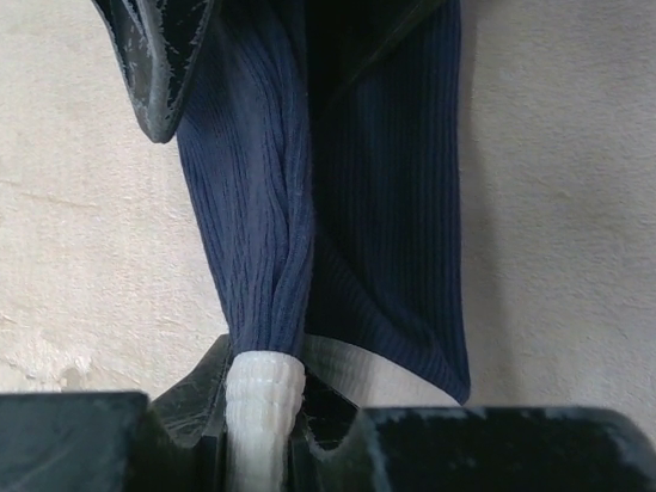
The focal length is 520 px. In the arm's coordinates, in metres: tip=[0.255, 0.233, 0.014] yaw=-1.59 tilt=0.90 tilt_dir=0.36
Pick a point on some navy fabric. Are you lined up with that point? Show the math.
Navy fabric: pixel (333, 258)
Where the gripper would land if it went straight down: (274, 332)
Offset right in the picture: about 0.023 m
Offset up in the picture: about 0.022 m
Picture right, in the arm's axes = (cos(yaw), sin(yaw)) = (cos(-1.59), sin(-1.59)) = (-0.019, -1.000)
Picture up, in the arm's axes = (-sin(yaw), cos(yaw)) = (1.000, -0.019)
Move = offset right * picture right + offset up * picture up = 0.023 * (-0.019, -1.000) + 0.022 * (1.000, -0.019) = (0.022, -0.023) m
New position = tip + move = (0.255, 0.233) + (0.022, -0.023) = (0.277, 0.210) m
Distance to move = sqrt(0.022^2 + (-0.023)^2) = 0.032 m
Lined up (within 0.02 m)? 0.032 >= 0.02, so no
